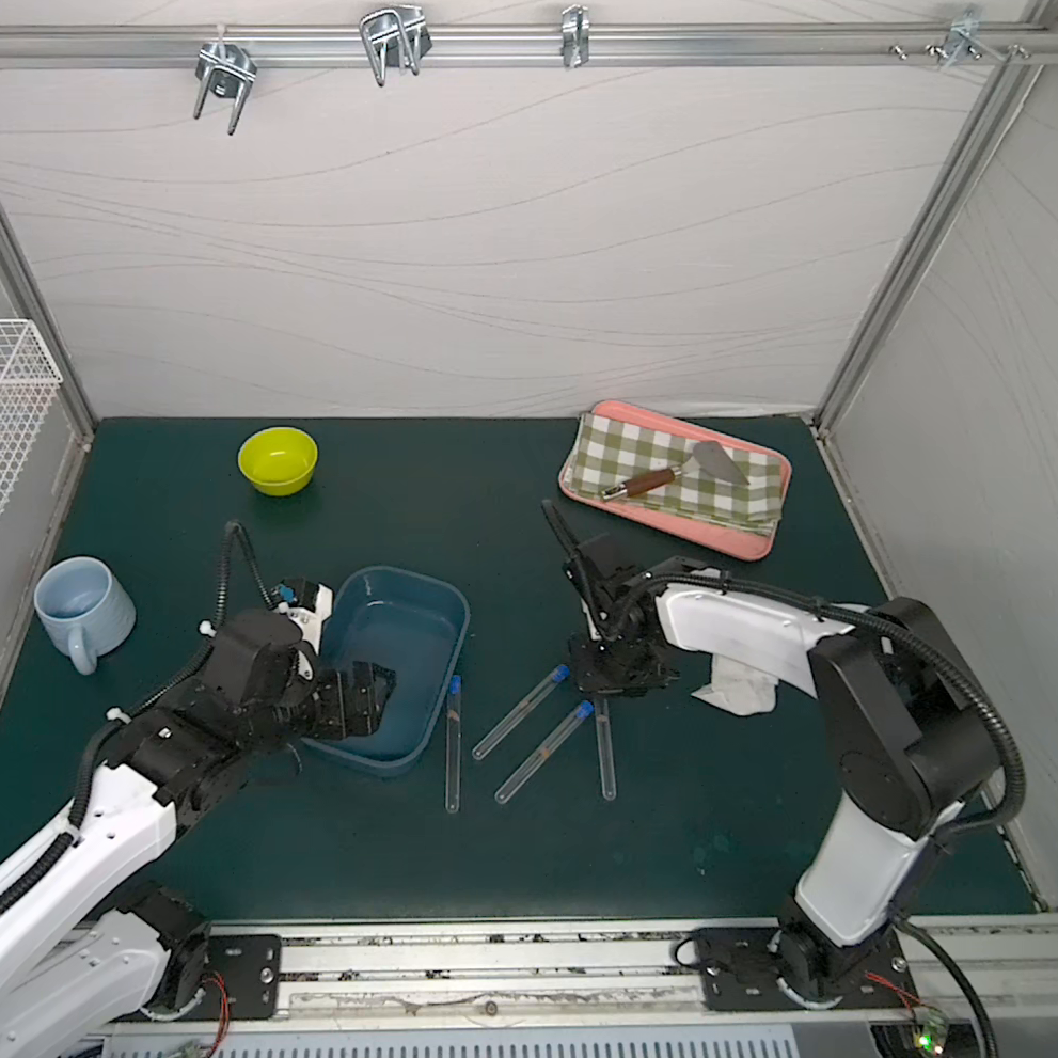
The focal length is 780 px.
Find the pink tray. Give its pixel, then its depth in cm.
(757, 547), 107.3 cm
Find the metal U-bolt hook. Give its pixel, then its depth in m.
(226, 68), 0.818 m
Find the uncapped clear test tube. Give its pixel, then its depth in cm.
(452, 714), 91.7 cm
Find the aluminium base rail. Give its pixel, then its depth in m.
(330, 978), 0.764 m
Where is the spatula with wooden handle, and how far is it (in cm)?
(707, 458), 118.1 cm
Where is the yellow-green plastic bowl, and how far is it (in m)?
(275, 460), 1.146 m
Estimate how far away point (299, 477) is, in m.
1.096
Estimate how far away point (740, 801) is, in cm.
86.4
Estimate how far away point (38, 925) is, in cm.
46.2
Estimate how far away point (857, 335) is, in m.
1.146
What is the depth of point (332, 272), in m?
1.092
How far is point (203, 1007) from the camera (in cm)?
72.8
